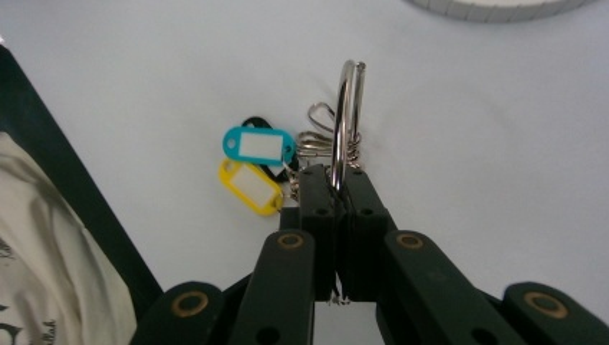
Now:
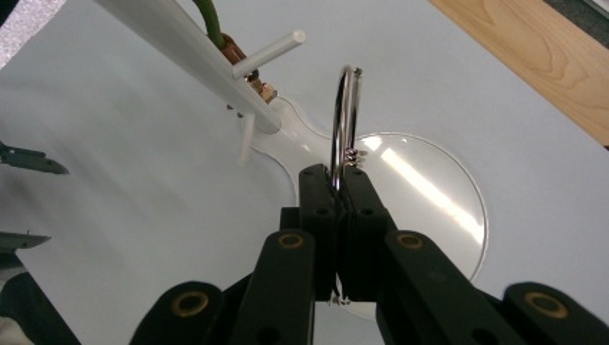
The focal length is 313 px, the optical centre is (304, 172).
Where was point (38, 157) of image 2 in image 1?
out of view
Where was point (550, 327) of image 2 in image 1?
on the gripper
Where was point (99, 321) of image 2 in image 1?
[65, 68]
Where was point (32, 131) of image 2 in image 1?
out of view
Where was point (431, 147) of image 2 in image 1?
out of view
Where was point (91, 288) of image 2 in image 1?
[55, 23]
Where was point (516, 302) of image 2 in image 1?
on the gripper
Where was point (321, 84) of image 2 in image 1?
out of view
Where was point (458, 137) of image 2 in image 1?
out of view
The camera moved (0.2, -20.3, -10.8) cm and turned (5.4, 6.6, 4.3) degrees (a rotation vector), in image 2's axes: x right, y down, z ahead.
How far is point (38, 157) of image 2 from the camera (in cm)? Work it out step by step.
Match in image 1: out of view, so can't triangulate
Depth by eye ≈ 24.3 cm
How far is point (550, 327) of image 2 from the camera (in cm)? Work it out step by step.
Match in image 1: it moves with the camera, so can't triangulate
Depth by eye ≈ 4.9 cm
